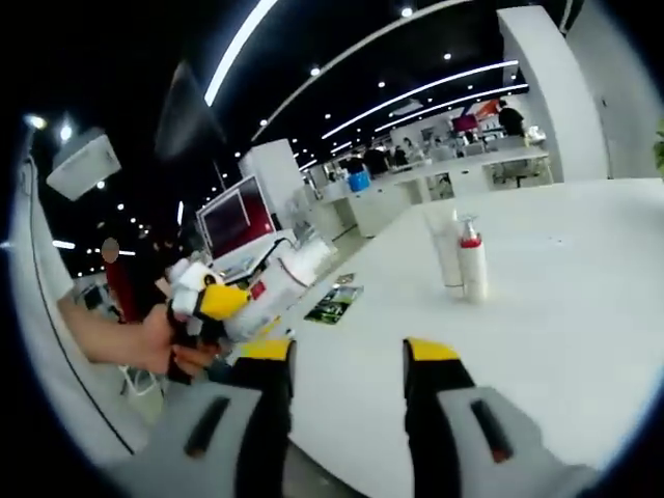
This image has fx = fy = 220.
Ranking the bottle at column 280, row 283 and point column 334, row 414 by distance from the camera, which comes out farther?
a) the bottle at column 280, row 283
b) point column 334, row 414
b

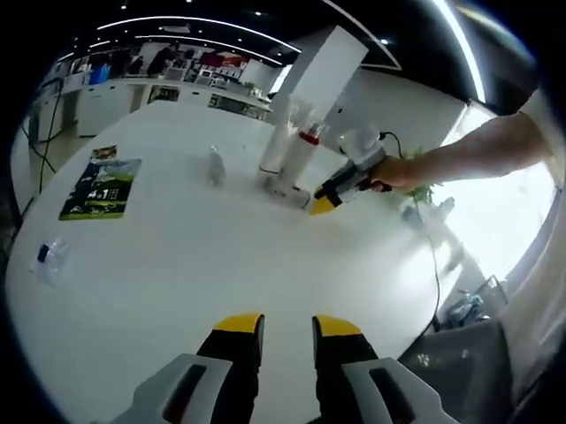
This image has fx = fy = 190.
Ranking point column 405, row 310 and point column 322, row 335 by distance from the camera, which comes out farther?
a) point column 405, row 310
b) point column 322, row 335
a

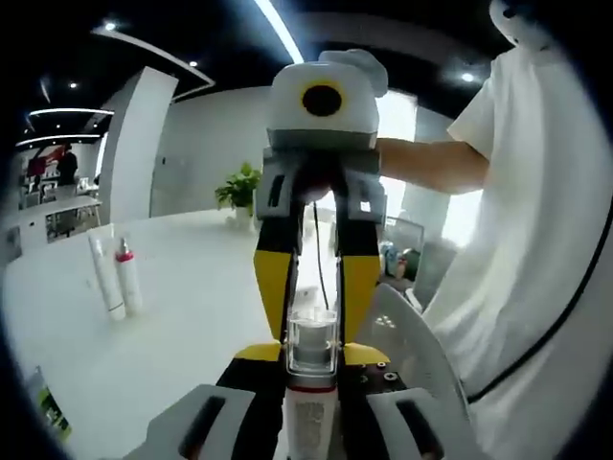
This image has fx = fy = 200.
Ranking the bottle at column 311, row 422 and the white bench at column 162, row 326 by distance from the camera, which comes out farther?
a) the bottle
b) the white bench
b

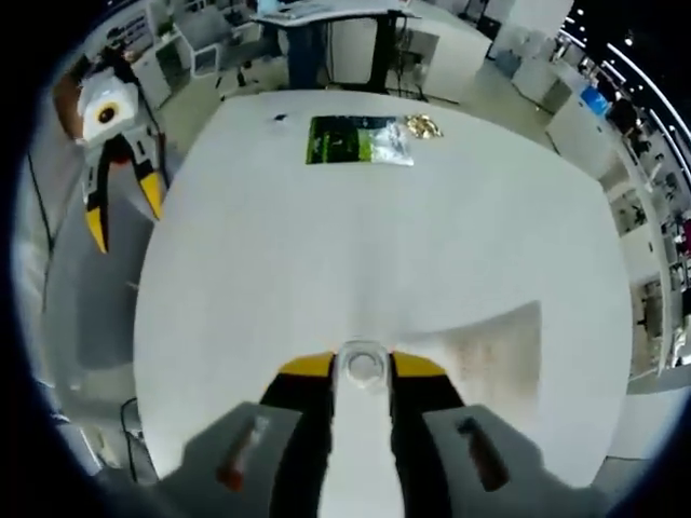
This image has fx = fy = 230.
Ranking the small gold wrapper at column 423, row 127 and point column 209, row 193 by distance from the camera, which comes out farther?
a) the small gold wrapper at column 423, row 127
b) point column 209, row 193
a

